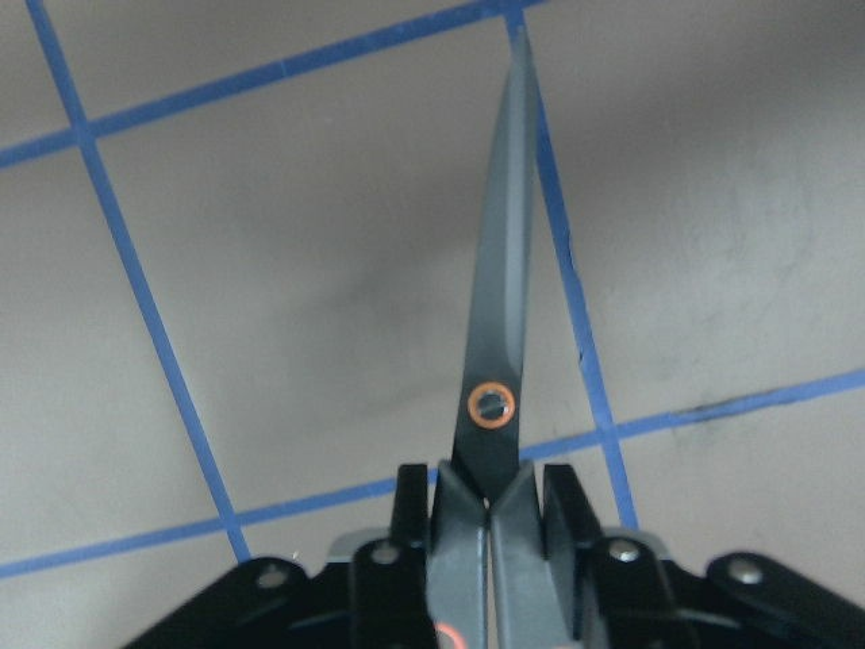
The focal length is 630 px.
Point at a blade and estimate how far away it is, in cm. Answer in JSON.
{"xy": [484, 452], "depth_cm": 14.6}
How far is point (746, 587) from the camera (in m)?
0.103
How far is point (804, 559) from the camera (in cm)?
38.7
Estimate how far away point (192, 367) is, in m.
0.383
